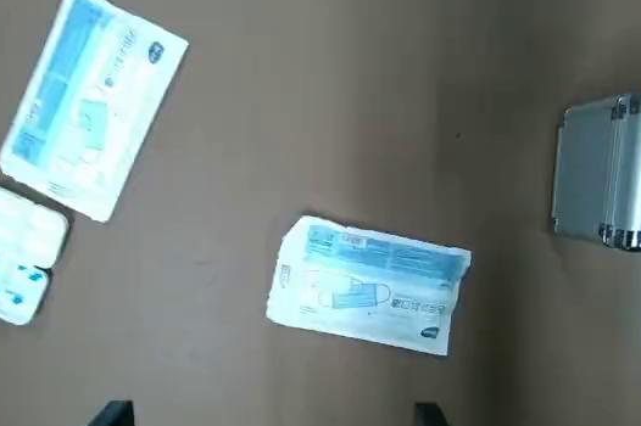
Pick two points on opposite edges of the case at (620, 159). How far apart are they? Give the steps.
True size: about 15.6 cm
Edges: (620, 95), (620, 248)
Size in pixels = 248 - 95 = 153 px
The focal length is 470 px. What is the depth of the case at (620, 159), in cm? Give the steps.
Depth = focal length * true size / size in pixels = 470 * 15.6 / 153 = 47.9 cm
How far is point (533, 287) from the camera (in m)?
0.62
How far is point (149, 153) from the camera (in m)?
0.59
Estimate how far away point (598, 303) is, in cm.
63.1
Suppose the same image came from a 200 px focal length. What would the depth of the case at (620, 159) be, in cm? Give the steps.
Depth = focal length * true size / size in pixels = 200 * 15.6 / 153 = 20.4 cm
